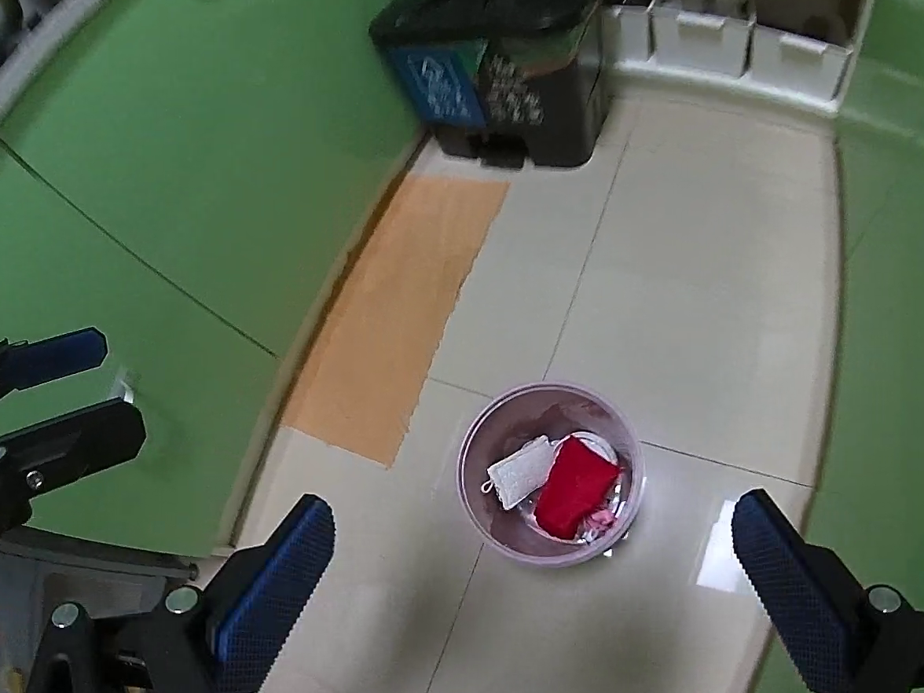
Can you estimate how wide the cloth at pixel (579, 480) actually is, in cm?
7.7 centimetres

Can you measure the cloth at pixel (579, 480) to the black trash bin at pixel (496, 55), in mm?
682 millimetres

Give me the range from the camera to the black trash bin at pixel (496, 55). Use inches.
27.1 inches

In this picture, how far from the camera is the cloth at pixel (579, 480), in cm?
62.0 centimetres

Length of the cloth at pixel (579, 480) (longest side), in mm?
123 millimetres

